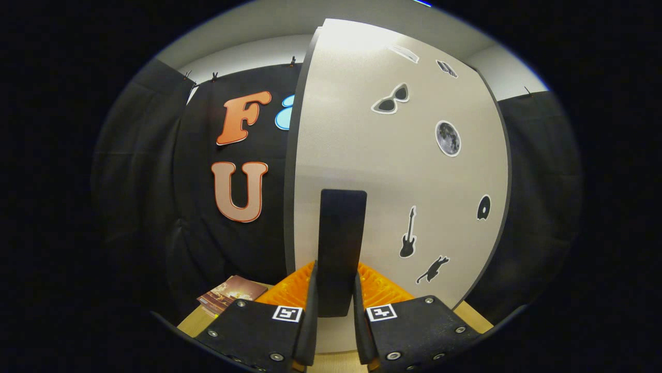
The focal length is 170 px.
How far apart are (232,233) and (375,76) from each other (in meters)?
0.91

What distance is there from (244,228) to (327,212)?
784 mm

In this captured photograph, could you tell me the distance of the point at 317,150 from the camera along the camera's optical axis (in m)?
0.13

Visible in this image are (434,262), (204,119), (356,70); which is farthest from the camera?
(204,119)

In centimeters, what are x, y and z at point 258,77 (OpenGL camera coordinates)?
(-44.5, 75.9, -67.4)

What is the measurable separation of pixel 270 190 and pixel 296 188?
614 millimetres

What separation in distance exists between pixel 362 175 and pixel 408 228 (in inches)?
2.91

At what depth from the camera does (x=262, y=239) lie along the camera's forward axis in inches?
28.70

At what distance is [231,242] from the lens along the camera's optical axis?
744 millimetres

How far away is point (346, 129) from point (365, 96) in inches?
1.78

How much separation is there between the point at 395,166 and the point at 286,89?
0.83 m

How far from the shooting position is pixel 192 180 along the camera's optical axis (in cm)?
68.9

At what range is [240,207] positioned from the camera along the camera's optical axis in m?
0.71

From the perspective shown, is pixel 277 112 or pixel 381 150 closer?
pixel 381 150

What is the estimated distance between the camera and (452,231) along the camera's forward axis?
0.513ft

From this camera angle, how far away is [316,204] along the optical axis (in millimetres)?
136

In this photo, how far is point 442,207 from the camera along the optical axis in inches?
5.93

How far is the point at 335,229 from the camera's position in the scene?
0.11m

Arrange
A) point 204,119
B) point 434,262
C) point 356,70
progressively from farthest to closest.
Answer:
1. point 204,119
2. point 434,262
3. point 356,70

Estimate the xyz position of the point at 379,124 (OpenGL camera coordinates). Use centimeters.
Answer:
(3.9, 6.9, -13.4)

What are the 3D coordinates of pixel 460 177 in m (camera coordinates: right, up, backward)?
(0.137, 0.020, -0.149)

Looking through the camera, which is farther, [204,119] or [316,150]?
[204,119]

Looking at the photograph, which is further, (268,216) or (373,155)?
(268,216)
